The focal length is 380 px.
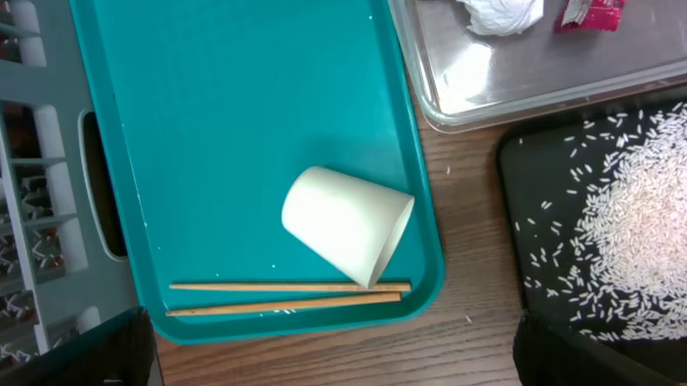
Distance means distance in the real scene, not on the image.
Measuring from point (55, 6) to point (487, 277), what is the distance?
46.9cm

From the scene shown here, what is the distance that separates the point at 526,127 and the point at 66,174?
40.0 cm

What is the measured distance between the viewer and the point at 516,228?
0.298 metres

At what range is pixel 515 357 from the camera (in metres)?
0.097

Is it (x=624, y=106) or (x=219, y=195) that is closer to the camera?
(x=624, y=106)

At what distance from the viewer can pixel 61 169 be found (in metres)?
0.335

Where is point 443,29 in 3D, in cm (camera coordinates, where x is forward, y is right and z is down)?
(29.5, 7.8, -12.8)

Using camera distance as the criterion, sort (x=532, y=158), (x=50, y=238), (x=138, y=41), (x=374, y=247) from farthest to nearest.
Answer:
(x=138, y=41), (x=50, y=238), (x=532, y=158), (x=374, y=247)

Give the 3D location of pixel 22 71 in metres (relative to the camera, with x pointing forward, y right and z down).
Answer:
(0.315, -0.277, -0.105)

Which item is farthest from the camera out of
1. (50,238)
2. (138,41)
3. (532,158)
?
(138,41)

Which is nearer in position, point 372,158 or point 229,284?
point 372,158

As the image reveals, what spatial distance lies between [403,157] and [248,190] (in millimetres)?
147

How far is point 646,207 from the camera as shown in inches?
10.75

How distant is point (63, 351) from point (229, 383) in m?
0.363

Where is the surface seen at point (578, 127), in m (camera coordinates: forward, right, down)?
(0.281, 0.173, -0.048)

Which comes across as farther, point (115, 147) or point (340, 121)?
point (115, 147)

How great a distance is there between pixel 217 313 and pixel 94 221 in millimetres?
149

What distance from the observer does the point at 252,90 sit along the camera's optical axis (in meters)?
0.343

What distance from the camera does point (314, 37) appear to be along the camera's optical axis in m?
0.324

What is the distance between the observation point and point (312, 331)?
35.5 centimetres

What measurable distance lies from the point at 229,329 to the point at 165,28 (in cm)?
29.9

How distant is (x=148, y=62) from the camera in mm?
367

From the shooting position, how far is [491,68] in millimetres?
290
